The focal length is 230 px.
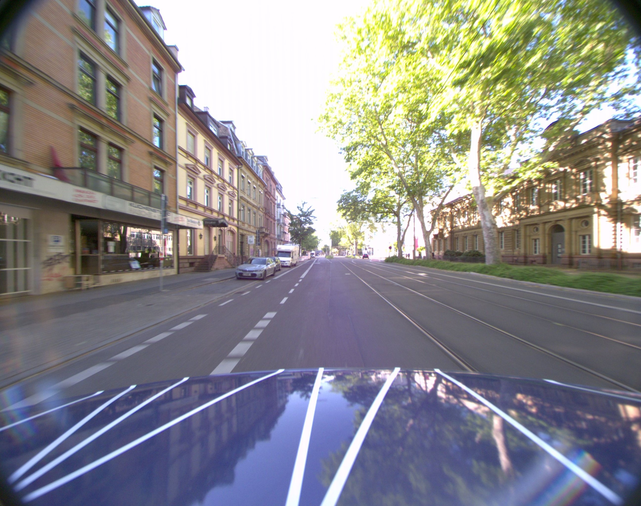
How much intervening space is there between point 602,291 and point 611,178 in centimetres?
1593

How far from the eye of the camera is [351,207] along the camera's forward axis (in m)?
37.4

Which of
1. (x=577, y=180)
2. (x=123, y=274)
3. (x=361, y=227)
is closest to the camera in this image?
(x=123, y=274)

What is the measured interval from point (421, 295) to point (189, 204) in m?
17.4

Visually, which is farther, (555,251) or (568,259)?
(555,251)

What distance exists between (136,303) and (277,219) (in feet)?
137

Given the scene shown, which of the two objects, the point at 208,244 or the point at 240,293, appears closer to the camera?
the point at 240,293

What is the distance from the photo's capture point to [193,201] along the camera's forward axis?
1802cm

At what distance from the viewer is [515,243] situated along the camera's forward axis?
2674 cm

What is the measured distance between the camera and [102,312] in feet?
21.1

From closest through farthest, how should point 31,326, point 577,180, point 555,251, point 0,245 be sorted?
point 31,326 → point 0,245 → point 577,180 → point 555,251

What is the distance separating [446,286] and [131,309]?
12.6 meters

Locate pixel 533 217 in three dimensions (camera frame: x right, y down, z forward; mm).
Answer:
(21761, -3879, 23132)

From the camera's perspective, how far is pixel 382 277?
1503 centimetres

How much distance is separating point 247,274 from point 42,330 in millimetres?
9161

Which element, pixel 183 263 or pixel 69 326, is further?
pixel 183 263

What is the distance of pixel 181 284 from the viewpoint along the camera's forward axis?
39.0ft

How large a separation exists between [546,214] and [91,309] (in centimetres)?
3261

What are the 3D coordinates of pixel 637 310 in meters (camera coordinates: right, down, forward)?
(9.14, 1.59, 6.52)

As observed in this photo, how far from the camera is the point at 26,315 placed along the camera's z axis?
5.99m

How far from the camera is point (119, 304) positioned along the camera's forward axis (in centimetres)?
744

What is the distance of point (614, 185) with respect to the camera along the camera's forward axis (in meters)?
17.1

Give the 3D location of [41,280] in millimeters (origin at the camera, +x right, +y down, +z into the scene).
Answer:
(-10260, 899, 8230)
